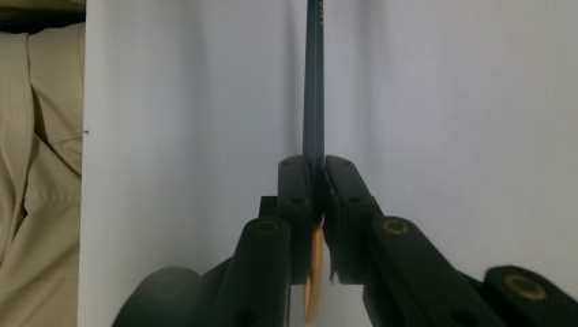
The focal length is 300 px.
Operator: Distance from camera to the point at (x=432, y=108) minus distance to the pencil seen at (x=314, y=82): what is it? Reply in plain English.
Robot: The point at (x=432, y=108) is farther by 53 millimeters.
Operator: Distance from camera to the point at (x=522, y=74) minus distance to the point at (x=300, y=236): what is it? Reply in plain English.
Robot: The point at (x=522, y=74) is farther by 70 millimeters.
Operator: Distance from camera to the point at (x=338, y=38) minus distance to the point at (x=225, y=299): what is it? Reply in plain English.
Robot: The point at (x=338, y=38) is farther by 106 millimeters.
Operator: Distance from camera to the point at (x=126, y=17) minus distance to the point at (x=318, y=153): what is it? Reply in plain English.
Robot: The point at (x=126, y=17) is farther by 73 millimeters.
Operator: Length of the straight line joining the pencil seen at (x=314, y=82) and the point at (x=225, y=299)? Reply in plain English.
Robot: Just about 68 millimeters.
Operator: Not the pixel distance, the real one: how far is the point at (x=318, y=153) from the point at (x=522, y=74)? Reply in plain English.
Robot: Best guess: 126 millimeters.
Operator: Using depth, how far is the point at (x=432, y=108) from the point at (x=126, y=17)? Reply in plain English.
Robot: approx 175 millimeters
